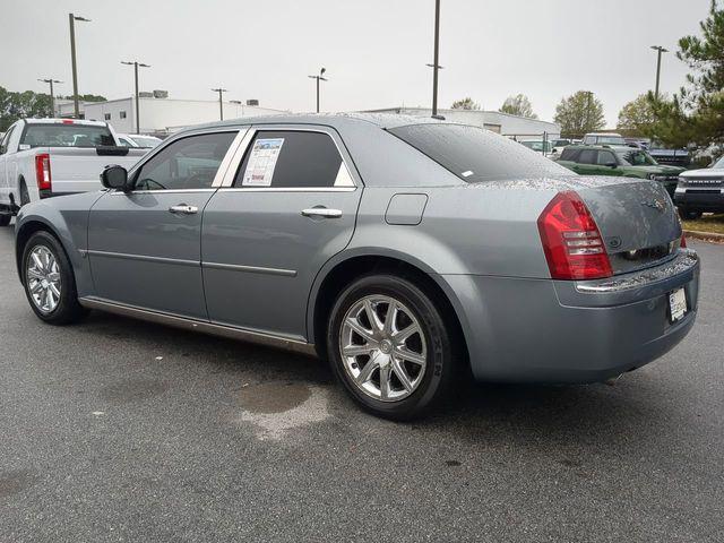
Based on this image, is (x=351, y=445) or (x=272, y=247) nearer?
(x=351, y=445)

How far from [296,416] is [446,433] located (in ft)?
2.62

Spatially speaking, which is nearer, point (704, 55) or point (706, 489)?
point (706, 489)

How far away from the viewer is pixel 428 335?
3371mm

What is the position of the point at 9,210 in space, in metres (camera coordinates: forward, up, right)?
(11.79, 1.02, -5.95)

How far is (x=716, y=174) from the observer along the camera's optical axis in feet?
45.3

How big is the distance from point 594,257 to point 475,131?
5.40 ft

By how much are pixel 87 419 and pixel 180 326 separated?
40.7 inches

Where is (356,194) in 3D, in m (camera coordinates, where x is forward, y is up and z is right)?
(3.65, 0.41, -0.03)

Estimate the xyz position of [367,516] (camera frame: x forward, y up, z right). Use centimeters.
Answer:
(266, -93, 2)

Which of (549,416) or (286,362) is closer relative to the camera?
(549,416)

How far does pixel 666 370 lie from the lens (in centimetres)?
443

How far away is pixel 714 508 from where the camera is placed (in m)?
2.70

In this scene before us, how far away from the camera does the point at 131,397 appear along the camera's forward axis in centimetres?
395

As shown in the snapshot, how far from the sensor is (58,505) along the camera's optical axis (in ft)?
9.01

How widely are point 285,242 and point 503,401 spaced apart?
58.9 inches

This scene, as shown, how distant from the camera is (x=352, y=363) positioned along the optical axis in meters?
3.73

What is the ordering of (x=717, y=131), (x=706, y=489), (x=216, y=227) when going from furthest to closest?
(x=717, y=131), (x=216, y=227), (x=706, y=489)

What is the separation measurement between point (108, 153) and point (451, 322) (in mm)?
7368

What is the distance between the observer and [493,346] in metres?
3.19

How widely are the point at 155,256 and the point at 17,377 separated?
1.11 metres

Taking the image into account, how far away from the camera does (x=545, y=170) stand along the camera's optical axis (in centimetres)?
406

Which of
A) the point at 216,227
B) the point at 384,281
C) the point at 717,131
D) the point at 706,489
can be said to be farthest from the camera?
the point at 717,131
